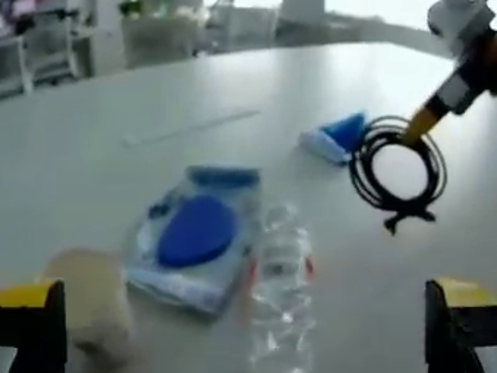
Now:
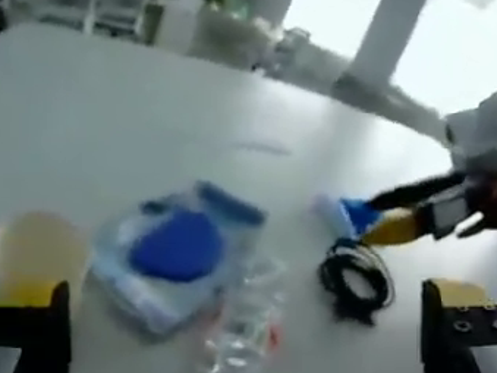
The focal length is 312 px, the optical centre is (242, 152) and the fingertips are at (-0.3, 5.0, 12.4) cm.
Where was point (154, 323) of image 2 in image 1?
[203, 305]
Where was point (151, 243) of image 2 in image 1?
[172, 239]
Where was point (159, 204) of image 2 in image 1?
[163, 205]
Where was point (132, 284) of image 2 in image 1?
[171, 280]
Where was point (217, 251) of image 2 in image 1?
[230, 220]
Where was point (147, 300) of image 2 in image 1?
[189, 288]
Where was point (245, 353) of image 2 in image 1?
[290, 288]
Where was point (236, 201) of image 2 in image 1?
[228, 171]
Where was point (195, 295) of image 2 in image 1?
[228, 265]
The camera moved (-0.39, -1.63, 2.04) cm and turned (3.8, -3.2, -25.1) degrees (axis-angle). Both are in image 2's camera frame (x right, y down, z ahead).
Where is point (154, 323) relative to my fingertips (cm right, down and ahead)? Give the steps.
Match in image 1: (203, 305)
Lens distortion: too large to triangulate
Depth by eye ≈ 20.9 cm
Right of the camera ≈ -6.9 cm
Down from the camera ≈ 13.3 cm
From the fingertips = (right, down, depth) - fingertips = (-6.9, 13.3, 20.9) - (-0.3, 5.0, 12.4) = (-6.6, 8.3, 8.5) cm
Is that point where the fingertips would close? no
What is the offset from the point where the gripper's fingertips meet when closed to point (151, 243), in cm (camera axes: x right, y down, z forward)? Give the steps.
Match in image 1: (172, 239)
Lens distortion: too large to triangulate
Depth by eye ≈ 28.8 cm
Right of the camera ≈ -8.9 cm
Down from the camera ≈ 8.9 cm
From the fingertips = (right, down, depth) - fingertips = (-8.9, 8.9, 28.8) - (-0.3, 5.0, 12.4) = (-8.6, 3.9, 16.4) cm
Is that point where the fingertips would close? no
